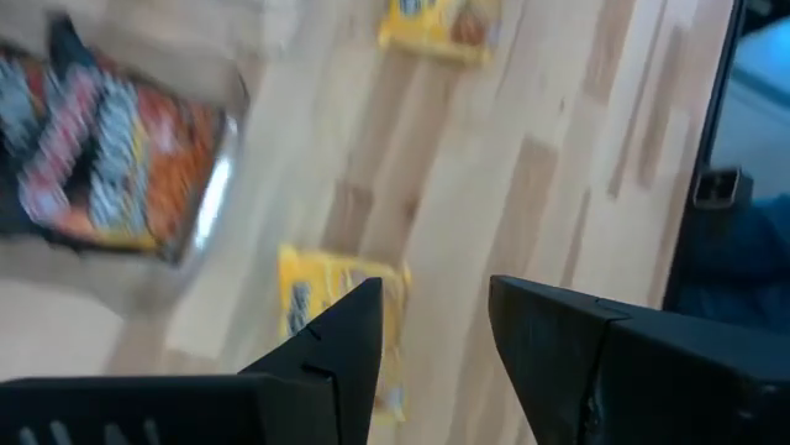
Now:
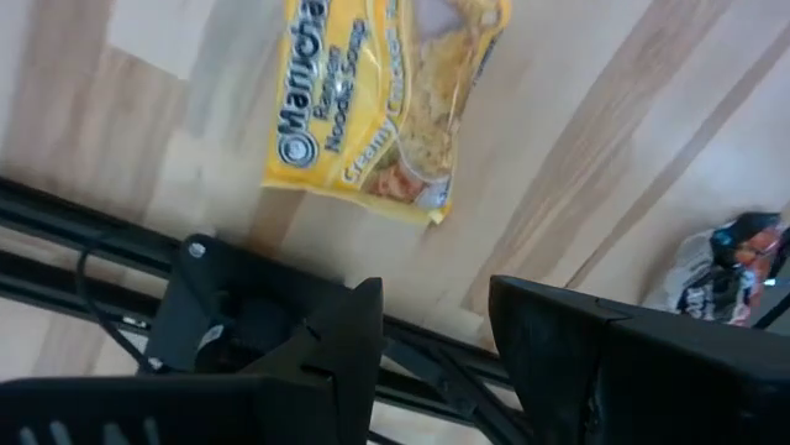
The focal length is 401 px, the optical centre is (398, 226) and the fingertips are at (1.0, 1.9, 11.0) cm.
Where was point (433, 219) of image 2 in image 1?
[399, 419]
